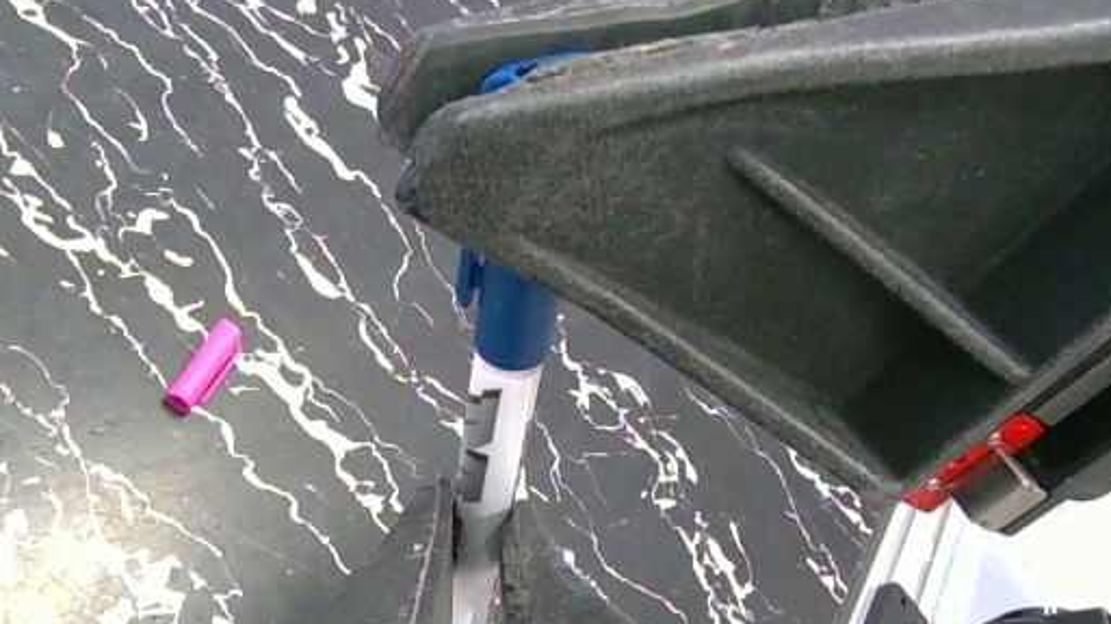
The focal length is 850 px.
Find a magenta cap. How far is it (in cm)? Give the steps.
Pixel: (215, 360)
Edges: (176, 411), (237, 329)
Apparent size = √((237 − 176)² + (411 − 329)²) = 102 px
True size ≈ 4.2 cm
Distance from the camera = focal length × true size / apparent size = 850 × 4.2 / 102 = 35.0 cm
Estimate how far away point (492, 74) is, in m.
0.10
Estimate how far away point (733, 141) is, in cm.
9.3
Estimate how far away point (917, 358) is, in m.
0.12
